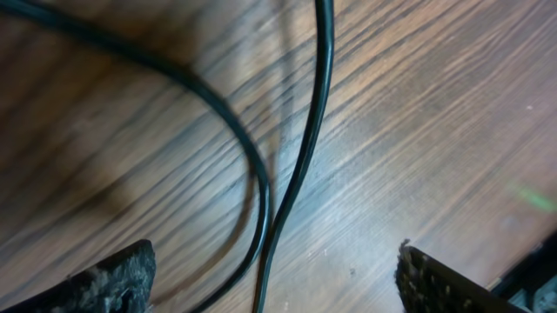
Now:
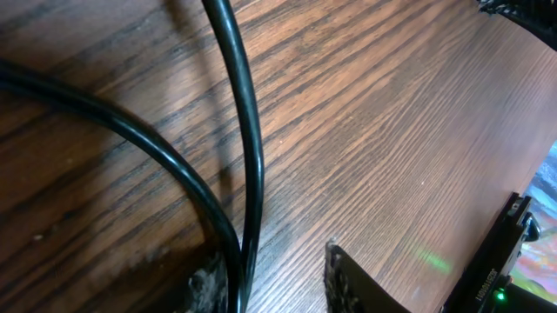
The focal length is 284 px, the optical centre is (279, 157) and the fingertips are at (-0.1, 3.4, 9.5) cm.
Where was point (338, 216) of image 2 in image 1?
[431, 130]
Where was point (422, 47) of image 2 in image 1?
out of view
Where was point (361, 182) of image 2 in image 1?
[457, 101]
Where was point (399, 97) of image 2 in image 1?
[510, 13]
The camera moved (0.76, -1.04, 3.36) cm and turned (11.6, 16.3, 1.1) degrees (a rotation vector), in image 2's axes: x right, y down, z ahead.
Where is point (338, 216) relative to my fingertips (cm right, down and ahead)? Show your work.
In image 1: (431, 130)
Lens distortion: small
Corrected for the turn = (431, 130) rotated by (-11.6, -16.3, -1.1) degrees = (339, 186)
Parallax in y = 186 - 216 = -30 px
Pixels from centre = 186 - 157 = 29 px
Depth = (focal length * move down - pixels from centre * move ahead) / parallax = (284 * (-1.04) - 29 * 3.36) / (-30) = (-295.36 - 97.44) / (-30) = -392.8 / (-30) = 13.1 cm
Right of the camera = (x - centre x) * depth / focal length = (338 - 279) * 13.1 / 284 = 2.7 cm
Down from the camera = (y - centre y) * depth / focal length = (216 - 157) * 13.1 / 284 = 2.7 cm
From the fingertips = (right, down, depth) - fingertips = (2.7, 2.7, 13.1) - (-0.1, 3.4, 9.5) = (2.8, -0.7, 3.6) cm
If I closed now, would that point be between the fingertips? no
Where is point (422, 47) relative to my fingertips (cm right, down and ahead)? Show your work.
In image 1: out of view, so can't triangulate
Depth by eye: about 13.8 cm
Right of the camera = (x - centre x) * depth / focal length = (422 - 279) * 13.8 / 284 = 6.9 cm
Down from the camera = (y - centre y) * depth / focal length = (47 - 157) * 13.8 / 284 = -5.3 cm
From the fingertips = (right, down, depth) - fingertips = (6.9, -5.3, 13.8) - (-0.1, 3.4, 9.5) = (7.0, -8.7, 4.3) cm
If I closed now, would that point be between the fingertips? no
